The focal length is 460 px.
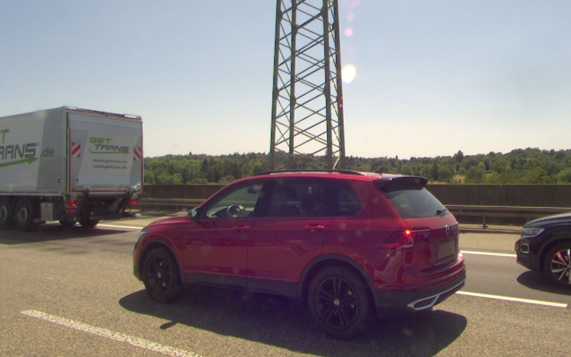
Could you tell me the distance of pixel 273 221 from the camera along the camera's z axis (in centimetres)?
502

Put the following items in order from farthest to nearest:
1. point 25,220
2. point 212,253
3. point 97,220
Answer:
point 97,220 > point 25,220 > point 212,253

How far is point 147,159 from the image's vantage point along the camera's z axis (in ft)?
52.5

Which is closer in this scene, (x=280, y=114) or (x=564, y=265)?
(x=564, y=265)

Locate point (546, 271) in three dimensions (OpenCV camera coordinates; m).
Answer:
(3.85, 1.31, 6.53)

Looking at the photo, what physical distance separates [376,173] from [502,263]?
482cm

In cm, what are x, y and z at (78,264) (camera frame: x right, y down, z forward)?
(-390, 157, 921)

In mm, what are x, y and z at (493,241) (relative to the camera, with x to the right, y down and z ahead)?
(5462, 1595, 11729)

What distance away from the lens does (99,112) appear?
1490 centimetres

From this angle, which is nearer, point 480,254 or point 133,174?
point 480,254

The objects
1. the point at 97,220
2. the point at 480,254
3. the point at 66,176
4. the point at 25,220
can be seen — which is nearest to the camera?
the point at 480,254

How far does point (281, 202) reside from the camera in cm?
531

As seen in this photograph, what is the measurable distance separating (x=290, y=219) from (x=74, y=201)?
37.1 feet

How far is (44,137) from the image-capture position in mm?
14909

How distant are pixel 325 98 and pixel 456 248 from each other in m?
41.7

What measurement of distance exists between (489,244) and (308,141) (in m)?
41.5

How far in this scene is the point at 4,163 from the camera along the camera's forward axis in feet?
53.4

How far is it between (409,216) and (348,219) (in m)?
0.59

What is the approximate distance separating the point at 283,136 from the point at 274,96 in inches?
180

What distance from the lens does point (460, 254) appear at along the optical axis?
16.0ft

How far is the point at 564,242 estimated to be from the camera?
21.4 feet

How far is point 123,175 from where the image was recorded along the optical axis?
50.7ft

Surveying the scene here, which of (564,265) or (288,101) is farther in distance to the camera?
(288,101)
